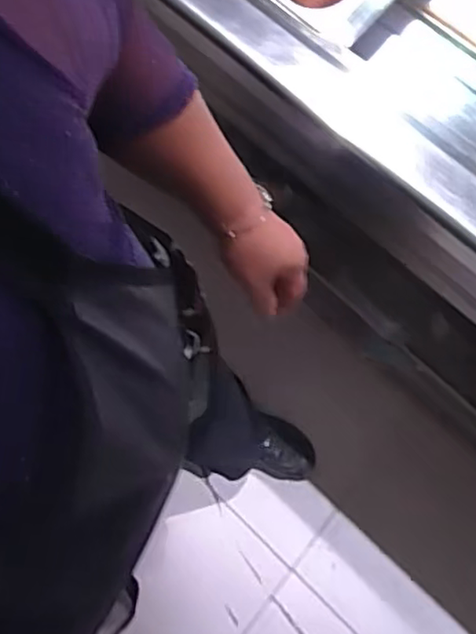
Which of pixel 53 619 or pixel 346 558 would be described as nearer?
pixel 53 619

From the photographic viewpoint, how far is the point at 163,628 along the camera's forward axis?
1.35m

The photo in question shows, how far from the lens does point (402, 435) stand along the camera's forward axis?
4.310 ft

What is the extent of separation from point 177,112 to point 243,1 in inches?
10.63

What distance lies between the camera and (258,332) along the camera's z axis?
1258 mm

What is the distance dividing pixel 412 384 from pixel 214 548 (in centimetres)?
50.0

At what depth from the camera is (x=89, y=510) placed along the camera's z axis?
10.44 inches

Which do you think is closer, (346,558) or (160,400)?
(160,400)

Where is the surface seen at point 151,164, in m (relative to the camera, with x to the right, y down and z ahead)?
(-0.071, -0.125, 0.493)

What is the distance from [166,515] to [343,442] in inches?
14.80

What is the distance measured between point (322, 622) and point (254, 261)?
101.5 centimetres

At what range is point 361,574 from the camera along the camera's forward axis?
1359 mm

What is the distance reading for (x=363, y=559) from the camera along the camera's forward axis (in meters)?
1.36

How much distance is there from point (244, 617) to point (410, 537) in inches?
13.80

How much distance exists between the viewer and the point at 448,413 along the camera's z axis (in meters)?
1.29

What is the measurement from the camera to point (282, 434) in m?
1.32

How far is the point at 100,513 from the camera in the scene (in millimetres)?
270

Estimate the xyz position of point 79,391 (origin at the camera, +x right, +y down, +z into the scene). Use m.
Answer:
(-0.061, 0.026, 0.252)

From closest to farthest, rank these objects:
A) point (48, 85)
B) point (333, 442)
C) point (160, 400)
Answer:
point (48, 85), point (160, 400), point (333, 442)

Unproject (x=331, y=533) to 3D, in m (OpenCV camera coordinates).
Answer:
(0.179, 0.399, 1.364)

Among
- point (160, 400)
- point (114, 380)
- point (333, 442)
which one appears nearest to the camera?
point (114, 380)

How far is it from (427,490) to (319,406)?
10.40 inches
